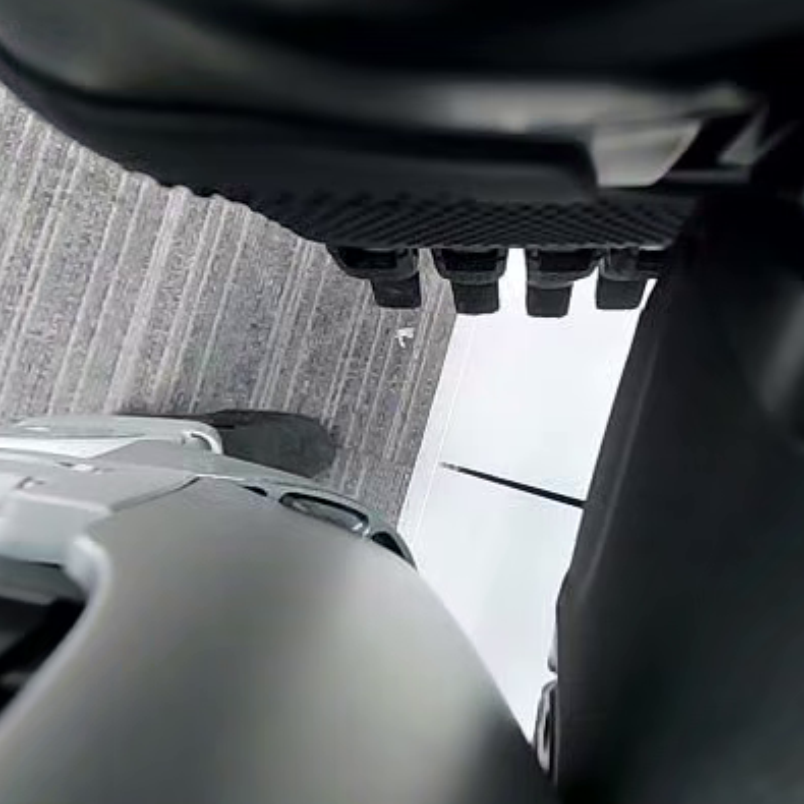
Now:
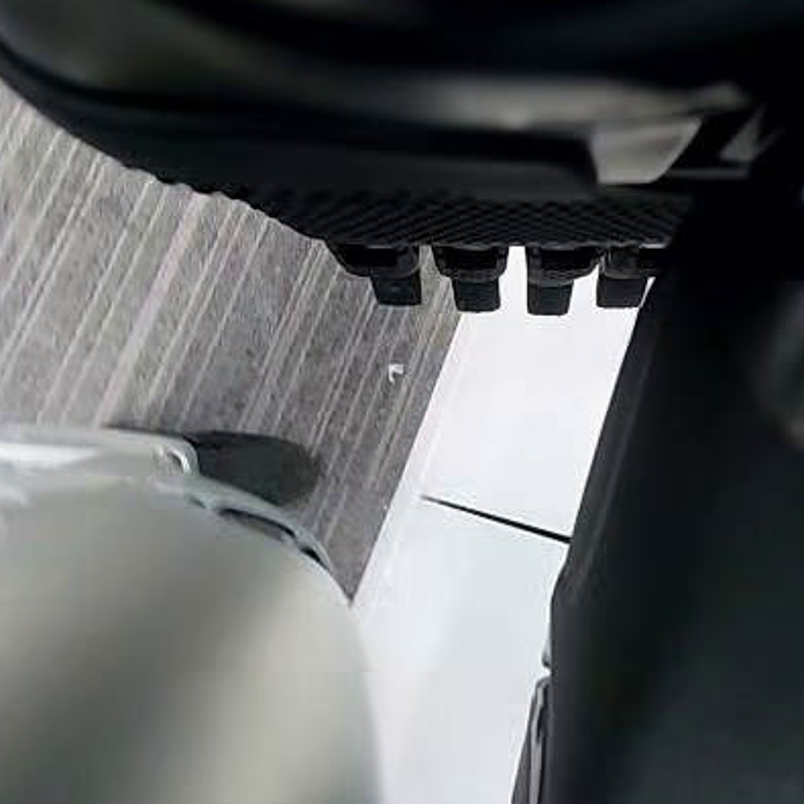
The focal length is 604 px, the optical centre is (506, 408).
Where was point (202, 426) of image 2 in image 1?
[214, 406]
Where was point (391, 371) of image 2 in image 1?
[401, 336]
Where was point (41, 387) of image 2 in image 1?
[48, 376]
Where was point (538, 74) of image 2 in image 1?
on the gripper
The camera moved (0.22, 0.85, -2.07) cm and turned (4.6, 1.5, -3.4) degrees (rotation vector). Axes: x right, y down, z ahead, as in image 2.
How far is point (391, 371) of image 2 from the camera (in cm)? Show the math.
Match in image 1: (401, 336)
Lens distortion: small
With the camera's turn undone = (401, 336) rotated by (-4.6, -1.5, 3.4) degrees = (388, 378)
Shift in y = 378 − 371 = 7 px, too small to triangulate
Estimated depth ≈ 63.6 cm
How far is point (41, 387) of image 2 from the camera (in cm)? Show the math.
Match in image 1: (48, 376)
Lens distortion: small
With the camera's turn undone = (48, 376) rotated by (-4.6, -1.5, 3.4) degrees = (25, 396)
Shift in x = 25 − 41 = -16 px
Pixels from centre = 25 − 506 = -481 px
Depth = (focal length × move right − pixels from centre × move ahead) / shift = (604 × 0.22 − (-481) × (-2.07)) / (-16) = (132.88 − 995.67) / (-16) = -862.79 / (-16) = 53.9 cm
